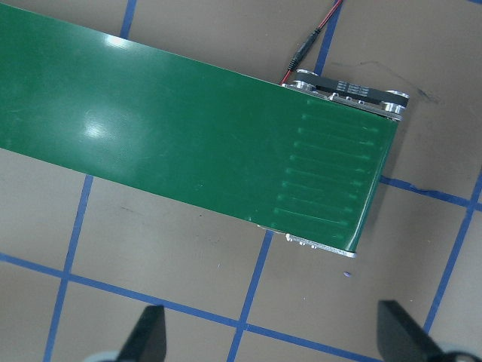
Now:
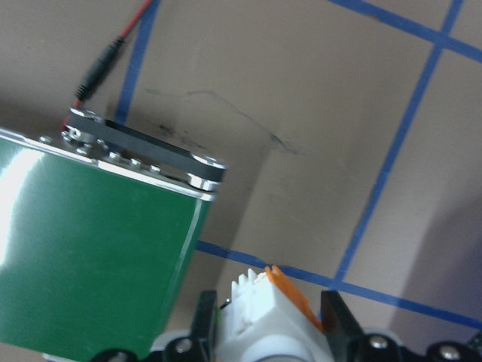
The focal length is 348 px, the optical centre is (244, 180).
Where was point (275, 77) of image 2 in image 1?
[420, 49]
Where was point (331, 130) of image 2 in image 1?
[462, 84]
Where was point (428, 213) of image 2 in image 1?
out of view
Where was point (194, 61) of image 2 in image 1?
[365, 41]
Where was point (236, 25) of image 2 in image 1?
[393, 16]
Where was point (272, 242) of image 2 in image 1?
[421, 171]
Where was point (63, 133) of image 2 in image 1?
[287, 89]
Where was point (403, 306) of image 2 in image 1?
out of view
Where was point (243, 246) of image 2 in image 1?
[399, 175]
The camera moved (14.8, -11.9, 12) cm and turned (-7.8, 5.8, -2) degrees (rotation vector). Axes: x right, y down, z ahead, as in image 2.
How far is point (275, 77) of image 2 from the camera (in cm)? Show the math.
Match in image 1: (420, 49)
Lens distortion: small
With the camera's turn undone = (420, 49) rotated by (7.8, -5.8, 2) degrees = (392, 5)
Disparity in x = 392 - 275 = 117 px
Pixels from centre = 392 - 244 = 148 px
Depth = (focal length · move right - pixels from centre · move ahead) / disparity = (348 · 14.8 - 148 · 12) / 117 = (5150.4 - 1776) / 117 = 3374.4 / 117 = 28.8 cm
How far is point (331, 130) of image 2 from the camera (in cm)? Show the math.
Match in image 1: (462, 84)
Lens distortion: small
With the camera's turn undone = (462, 84) rotated by (7.8, -5.8, 2) degrees = (428, 45)
Disparity in x = 428 - 331 = 97 px
Pixels from centre = 428 - 244 = 184 px
Depth = (focal length · move right - pixels from centre · move ahead) / disparity = (348 · 14.8 - 184 · 12) / 97 = (5150.4 - 2208) / 97 = 2942.4 / 97 = 30.3 cm
